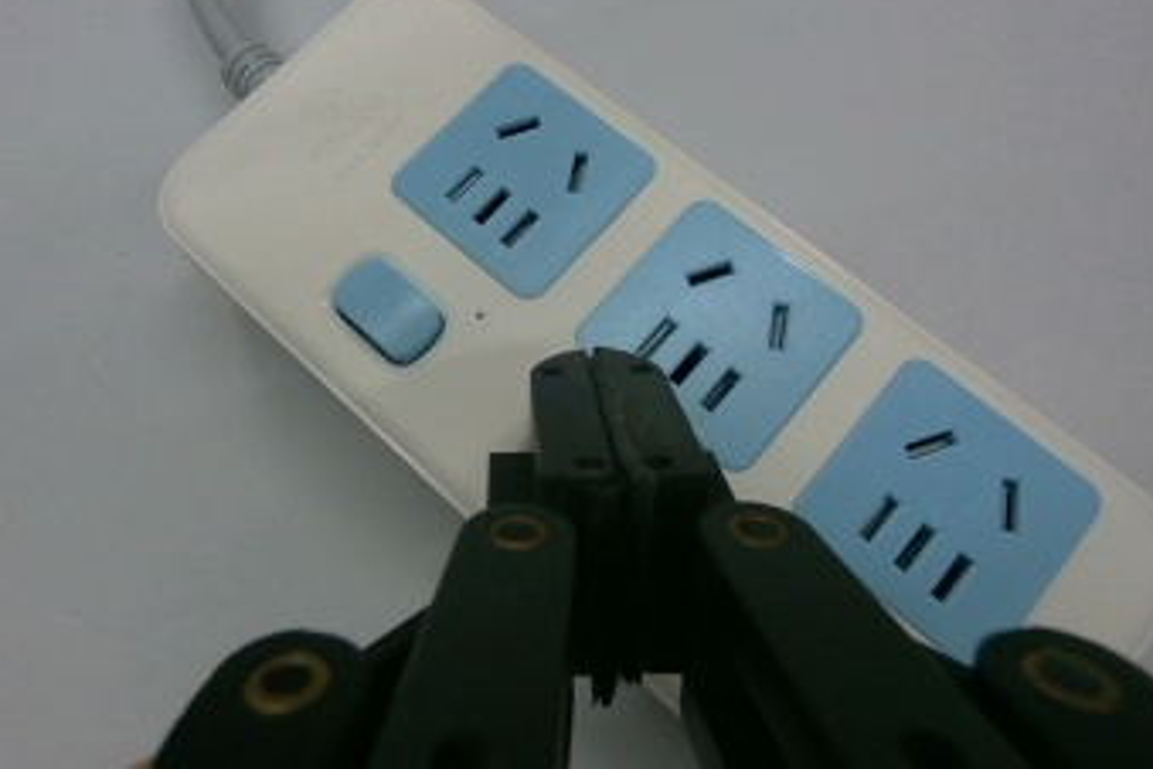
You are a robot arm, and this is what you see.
(1) Find the small blue rocker switch. Give the pixel, then the depth in mm.
Solution: (389, 307), 119 millimetres
